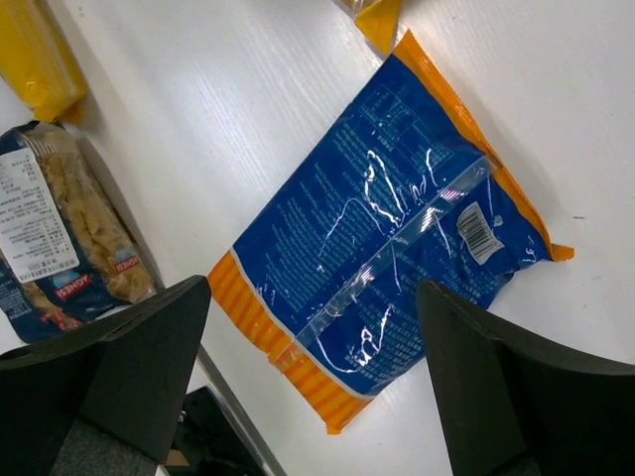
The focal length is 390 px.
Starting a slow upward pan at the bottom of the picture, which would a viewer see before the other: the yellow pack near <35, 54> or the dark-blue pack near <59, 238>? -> the dark-blue pack
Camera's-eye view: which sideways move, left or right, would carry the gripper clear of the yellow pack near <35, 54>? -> right
